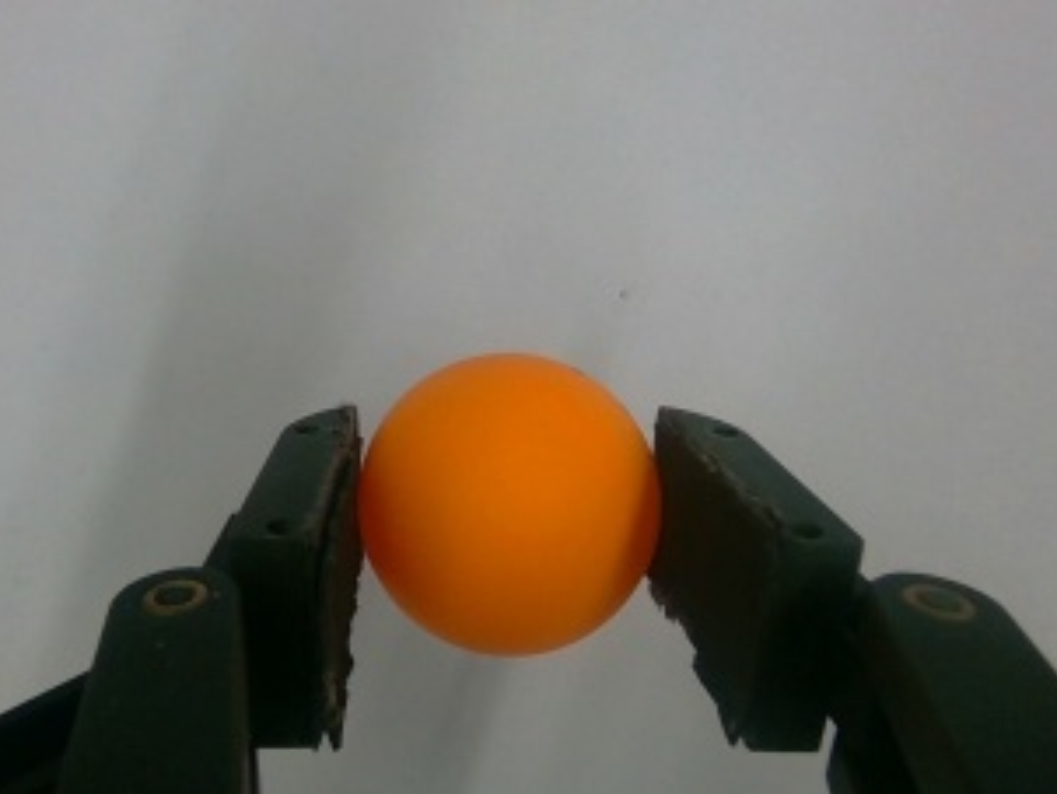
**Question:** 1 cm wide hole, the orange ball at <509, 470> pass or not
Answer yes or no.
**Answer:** No.

